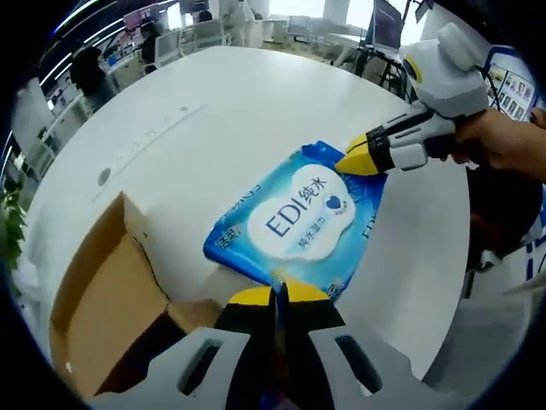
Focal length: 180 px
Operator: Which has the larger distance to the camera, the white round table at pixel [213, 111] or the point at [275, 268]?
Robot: Comparing how far the white round table at pixel [213, 111] and the point at [275, 268] are from the camera, the farther is the white round table at pixel [213, 111].
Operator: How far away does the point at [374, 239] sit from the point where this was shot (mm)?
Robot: The estimated depth of the point at [374, 239] from the camera is 185 mm.
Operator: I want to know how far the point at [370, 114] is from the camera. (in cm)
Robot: Measured from the camera, the point at [370, 114] is 31.3 cm away.
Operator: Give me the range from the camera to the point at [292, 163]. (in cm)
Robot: The camera sees the point at [292, 163] at a depth of 18.1 cm.
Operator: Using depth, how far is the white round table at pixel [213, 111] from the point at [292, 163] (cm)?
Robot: Between the white round table at pixel [213, 111] and the point at [292, 163], the distance is 21.8 cm.
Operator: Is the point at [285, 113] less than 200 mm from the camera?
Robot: no
